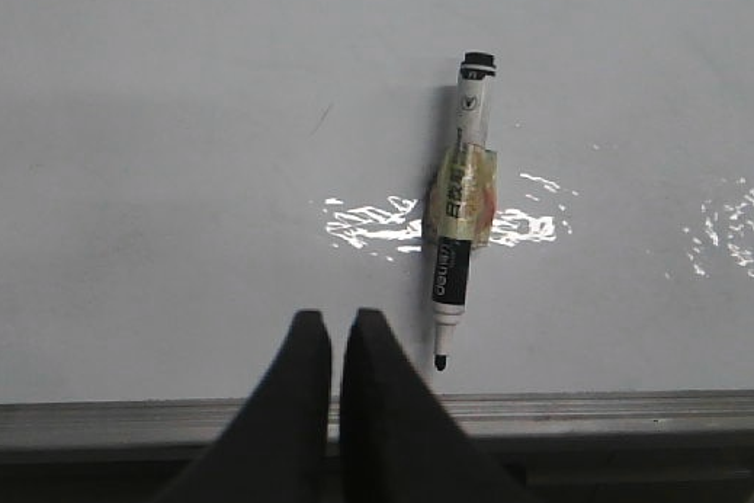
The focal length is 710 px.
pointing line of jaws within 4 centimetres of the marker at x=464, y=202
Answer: no
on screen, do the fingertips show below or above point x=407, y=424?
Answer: above
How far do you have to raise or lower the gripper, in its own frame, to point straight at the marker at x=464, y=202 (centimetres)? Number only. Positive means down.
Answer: 5.1
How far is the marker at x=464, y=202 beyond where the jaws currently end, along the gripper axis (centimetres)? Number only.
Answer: 17.7
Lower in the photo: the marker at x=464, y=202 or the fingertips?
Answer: the fingertips
